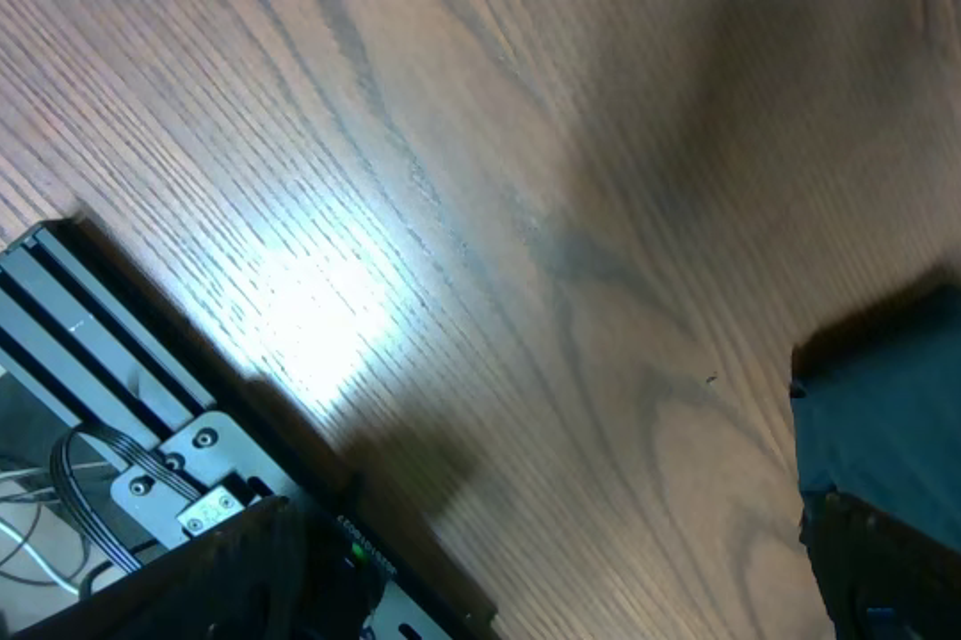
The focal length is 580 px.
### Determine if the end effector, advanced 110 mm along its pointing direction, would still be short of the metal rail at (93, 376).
yes

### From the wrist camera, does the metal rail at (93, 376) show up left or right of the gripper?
left

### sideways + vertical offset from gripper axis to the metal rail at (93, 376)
214 mm to the left / 67 mm down

